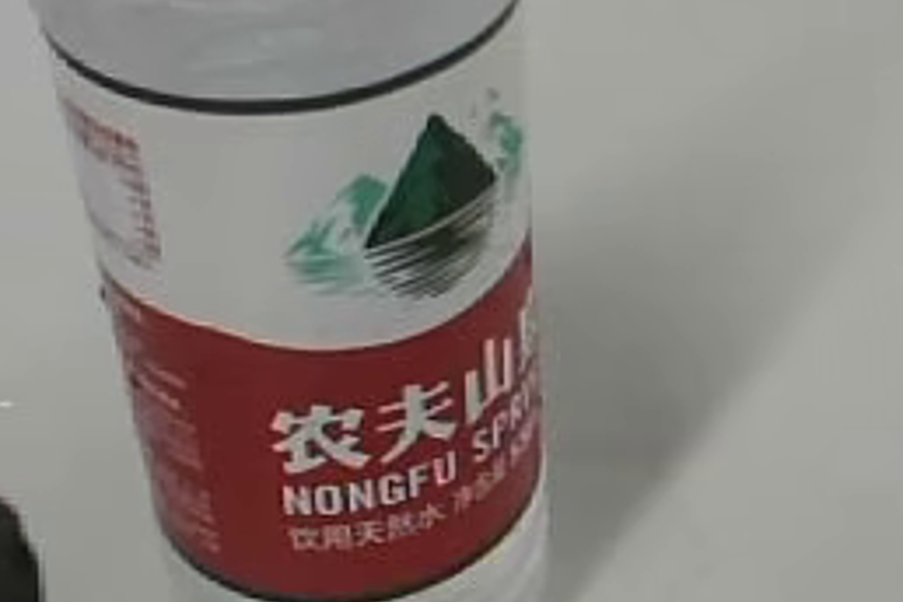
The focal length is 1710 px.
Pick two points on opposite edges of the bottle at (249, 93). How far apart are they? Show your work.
Physical size ≈ 5.9 cm
Edges: (64, 117), (519, 59)
Apparent size = √((519 − 64)² + (117 − 59)²) = 459 px
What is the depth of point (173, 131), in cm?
20.8
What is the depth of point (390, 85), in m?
0.207
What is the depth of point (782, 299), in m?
0.361
